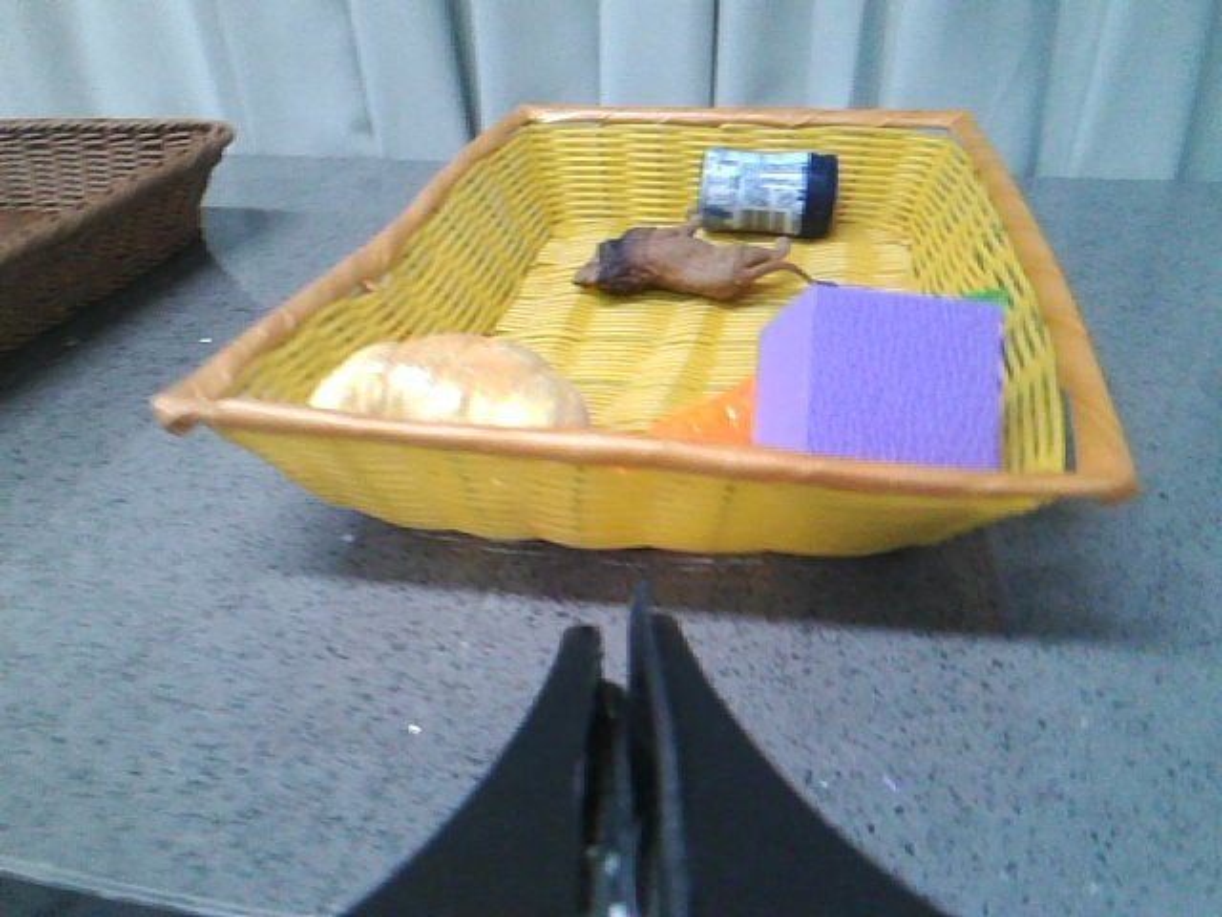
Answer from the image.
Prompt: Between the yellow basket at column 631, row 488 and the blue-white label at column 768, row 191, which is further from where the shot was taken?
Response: the blue-white label

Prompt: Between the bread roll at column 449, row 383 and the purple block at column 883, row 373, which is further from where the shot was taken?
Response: the bread roll

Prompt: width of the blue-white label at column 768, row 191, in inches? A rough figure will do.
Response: 2 inches

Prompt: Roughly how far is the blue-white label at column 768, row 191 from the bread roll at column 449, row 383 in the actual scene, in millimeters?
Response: 286 millimeters

